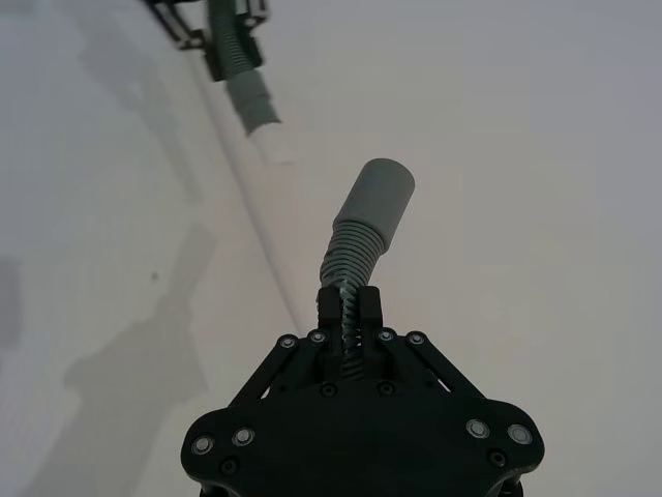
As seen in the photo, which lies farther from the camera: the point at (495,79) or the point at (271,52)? The point at (271,52)
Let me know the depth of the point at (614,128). Roughly 36.6 centimeters
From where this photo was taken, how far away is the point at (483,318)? Roughly 42.5 centimeters
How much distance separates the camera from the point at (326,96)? Roughly 45.4 centimeters
